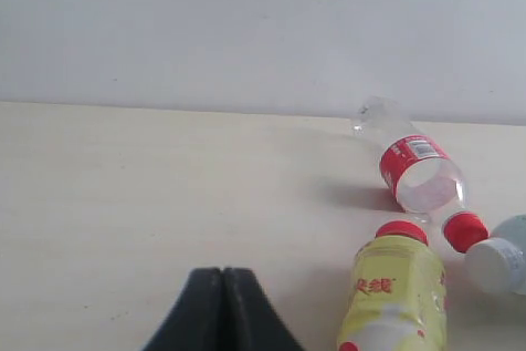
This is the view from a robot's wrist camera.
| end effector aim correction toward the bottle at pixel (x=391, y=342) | Right by 9.3 cm; down by 12.7 cm |
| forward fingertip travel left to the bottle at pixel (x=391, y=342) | 14.8 cm |
